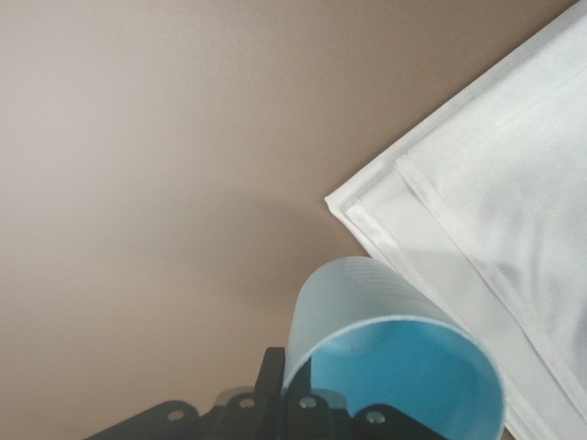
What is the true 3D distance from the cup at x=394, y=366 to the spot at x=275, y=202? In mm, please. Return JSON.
{"value_mm": 115}
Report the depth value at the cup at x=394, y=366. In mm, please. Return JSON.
{"value_mm": 196}
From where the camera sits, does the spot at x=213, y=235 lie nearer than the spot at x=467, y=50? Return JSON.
{"value": false}
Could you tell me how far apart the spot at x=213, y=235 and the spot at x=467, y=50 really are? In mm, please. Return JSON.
{"value_mm": 181}
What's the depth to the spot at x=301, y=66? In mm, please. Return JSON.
{"value_mm": 229}
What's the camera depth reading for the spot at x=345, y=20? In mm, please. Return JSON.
{"value_mm": 220}
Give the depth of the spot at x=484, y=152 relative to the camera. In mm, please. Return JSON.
{"value_mm": 223}
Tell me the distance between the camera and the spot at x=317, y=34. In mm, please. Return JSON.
{"value_mm": 224}
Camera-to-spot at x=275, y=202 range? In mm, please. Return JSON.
{"value_mm": 249}
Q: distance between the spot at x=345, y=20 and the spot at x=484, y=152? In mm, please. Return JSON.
{"value_mm": 105}
